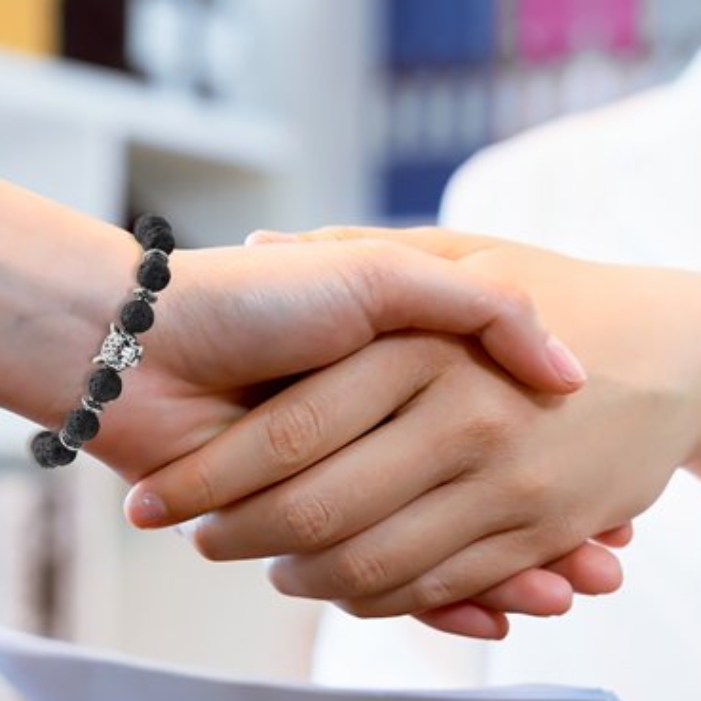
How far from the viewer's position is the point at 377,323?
766mm

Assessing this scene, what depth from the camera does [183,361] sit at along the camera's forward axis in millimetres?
769

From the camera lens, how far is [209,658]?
103 inches

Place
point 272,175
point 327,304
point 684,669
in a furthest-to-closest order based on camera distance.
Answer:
point 272,175 → point 684,669 → point 327,304

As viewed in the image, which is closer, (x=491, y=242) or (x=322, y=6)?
(x=491, y=242)

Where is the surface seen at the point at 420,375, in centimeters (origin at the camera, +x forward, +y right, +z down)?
(78, 3, 1)

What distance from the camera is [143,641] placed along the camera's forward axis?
267 centimetres

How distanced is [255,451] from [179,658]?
1936 mm

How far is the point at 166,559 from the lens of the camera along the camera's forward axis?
265 cm

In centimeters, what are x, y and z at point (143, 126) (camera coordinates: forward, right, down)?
(242, -26, -29)

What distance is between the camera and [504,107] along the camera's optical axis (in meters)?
2.74

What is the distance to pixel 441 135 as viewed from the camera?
2816 mm

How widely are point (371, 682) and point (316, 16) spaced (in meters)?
1.81

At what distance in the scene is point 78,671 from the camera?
0.78 metres

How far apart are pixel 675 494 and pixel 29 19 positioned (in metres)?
1.34

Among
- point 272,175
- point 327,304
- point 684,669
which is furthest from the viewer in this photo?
point 272,175

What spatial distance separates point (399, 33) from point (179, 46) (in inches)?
15.7

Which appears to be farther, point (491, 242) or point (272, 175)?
point (272, 175)

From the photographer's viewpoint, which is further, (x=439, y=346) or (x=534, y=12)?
(x=534, y=12)

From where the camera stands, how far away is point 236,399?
2.63ft

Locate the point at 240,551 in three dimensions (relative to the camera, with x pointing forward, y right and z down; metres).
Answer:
(0.79, -0.05, 0.08)

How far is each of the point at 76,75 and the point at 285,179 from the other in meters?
0.47

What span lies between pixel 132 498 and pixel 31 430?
149 cm
